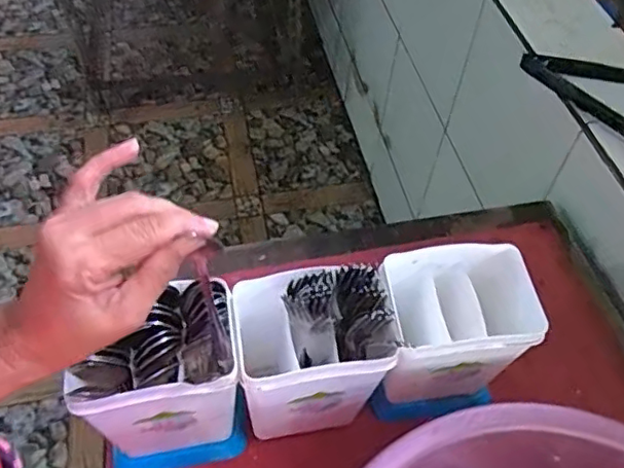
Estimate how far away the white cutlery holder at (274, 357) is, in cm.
52.6
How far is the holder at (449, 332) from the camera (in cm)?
55.2
